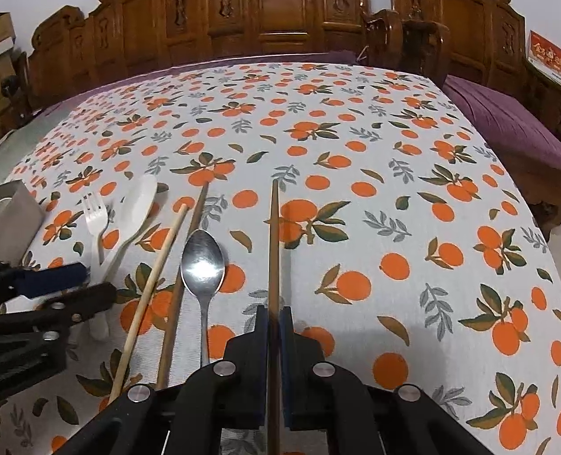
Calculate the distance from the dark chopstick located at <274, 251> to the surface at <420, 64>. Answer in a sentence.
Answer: The distance is about 793 mm.
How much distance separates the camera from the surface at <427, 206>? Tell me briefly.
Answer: Close to 206 mm.
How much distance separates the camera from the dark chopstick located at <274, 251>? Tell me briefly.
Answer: Estimated at 166 mm.
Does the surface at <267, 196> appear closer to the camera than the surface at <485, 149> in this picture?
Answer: Yes
